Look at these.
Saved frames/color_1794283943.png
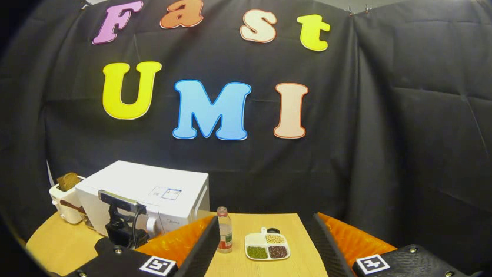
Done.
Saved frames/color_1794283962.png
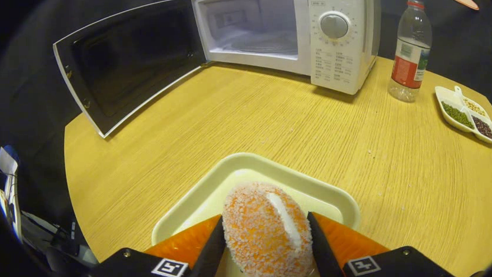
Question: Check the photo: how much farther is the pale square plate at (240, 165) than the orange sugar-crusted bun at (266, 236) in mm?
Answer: 100 millimetres

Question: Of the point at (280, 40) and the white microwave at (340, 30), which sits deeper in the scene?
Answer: the point at (280, 40)

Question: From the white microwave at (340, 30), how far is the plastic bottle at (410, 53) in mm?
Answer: 131 millimetres

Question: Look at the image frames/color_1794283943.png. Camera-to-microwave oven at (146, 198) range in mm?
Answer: 452 millimetres

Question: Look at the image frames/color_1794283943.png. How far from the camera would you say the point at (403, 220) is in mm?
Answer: 542 millimetres

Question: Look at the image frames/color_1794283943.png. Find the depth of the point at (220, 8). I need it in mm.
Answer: 757 millimetres

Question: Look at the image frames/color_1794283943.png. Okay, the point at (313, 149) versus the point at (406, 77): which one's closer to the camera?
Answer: the point at (406, 77)

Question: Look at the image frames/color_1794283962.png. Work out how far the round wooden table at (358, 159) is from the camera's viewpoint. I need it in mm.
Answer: 186 millimetres

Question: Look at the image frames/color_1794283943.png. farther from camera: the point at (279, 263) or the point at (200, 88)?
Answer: the point at (200, 88)

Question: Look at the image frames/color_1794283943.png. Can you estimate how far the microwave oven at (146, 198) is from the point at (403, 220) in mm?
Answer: 1001 millimetres

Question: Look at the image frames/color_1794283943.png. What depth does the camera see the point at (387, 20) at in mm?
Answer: 609 millimetres

